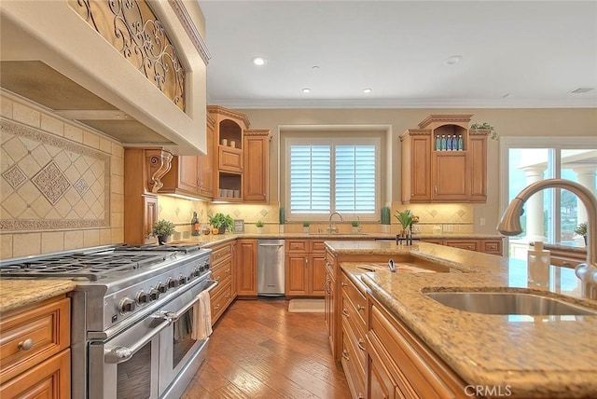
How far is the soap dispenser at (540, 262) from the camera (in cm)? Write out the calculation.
Edges: (539, 241), (537, 287)
Real size: about 19.0 cm
Apparent size = sqrt((539 - 537)^2 + (287 - 241)^2) = 46 px
Focal length: about 280 px
Distance from the camera = focal length * real size / apparent size = 280 * 19.0 / 46 = 115.7 cm
